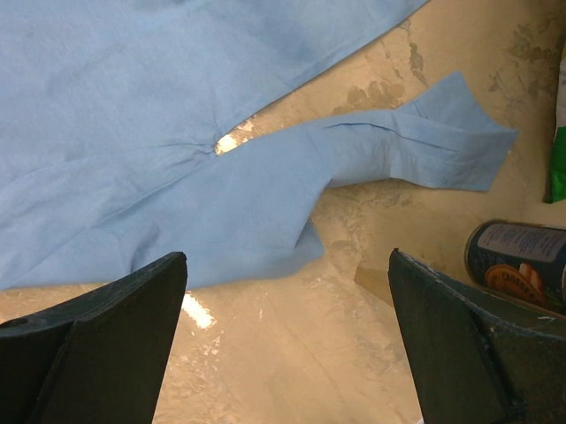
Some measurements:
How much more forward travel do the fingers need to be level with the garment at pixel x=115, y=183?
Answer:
115 millimeters
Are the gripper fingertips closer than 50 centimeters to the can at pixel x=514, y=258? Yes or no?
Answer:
yes
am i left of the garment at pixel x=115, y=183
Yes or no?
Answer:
no
